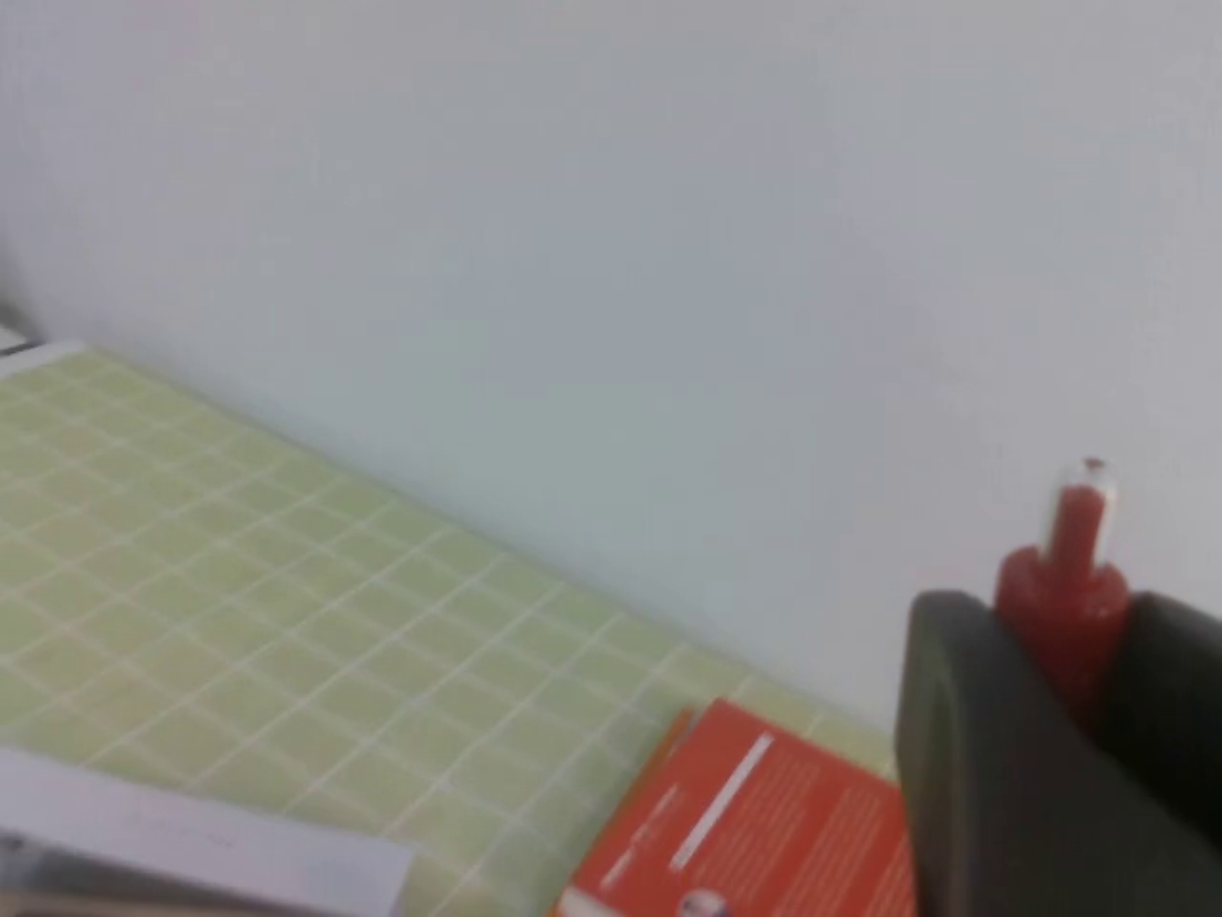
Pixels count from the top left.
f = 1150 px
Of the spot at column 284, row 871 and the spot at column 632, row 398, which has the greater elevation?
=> the spot at column 632, row 398
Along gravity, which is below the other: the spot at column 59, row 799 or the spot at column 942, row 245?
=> the spot at column 59, row 799
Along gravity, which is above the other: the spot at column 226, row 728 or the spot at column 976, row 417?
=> the spot at column 976, row 417
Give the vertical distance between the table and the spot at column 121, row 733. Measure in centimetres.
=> 0.0 cm
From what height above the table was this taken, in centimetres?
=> 45.6 cm
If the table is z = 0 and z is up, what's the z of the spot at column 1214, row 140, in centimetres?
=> 37.8 cm
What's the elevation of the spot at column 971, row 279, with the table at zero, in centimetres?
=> 29.2 cm
